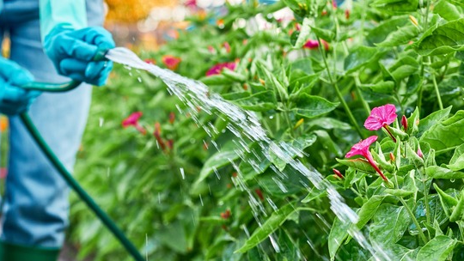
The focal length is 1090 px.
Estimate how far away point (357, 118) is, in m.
1.693
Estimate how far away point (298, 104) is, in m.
1.592
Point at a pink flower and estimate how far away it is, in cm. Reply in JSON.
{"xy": [365, 153], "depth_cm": 132.5}
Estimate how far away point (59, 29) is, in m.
1.736
